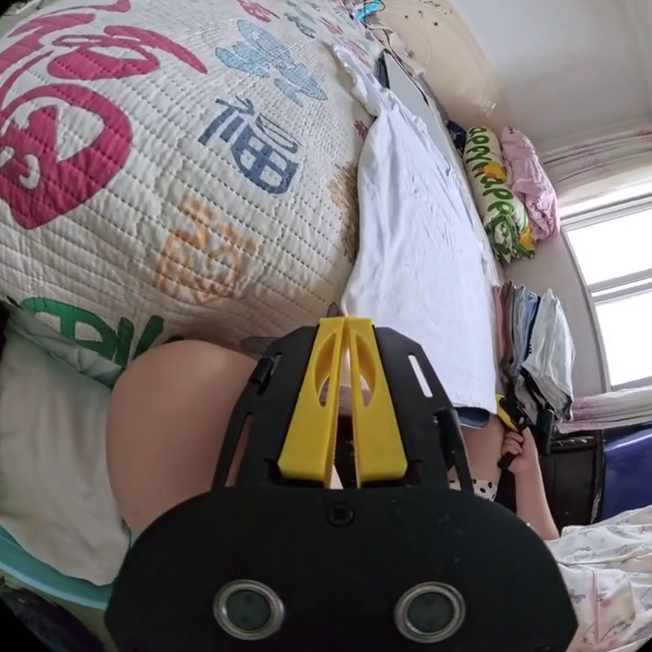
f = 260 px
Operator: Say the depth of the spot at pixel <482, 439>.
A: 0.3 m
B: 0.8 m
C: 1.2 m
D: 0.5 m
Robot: B
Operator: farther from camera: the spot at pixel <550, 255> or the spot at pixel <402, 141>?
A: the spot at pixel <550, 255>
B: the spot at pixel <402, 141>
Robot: A
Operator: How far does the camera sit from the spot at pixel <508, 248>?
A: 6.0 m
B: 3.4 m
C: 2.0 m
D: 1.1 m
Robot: C
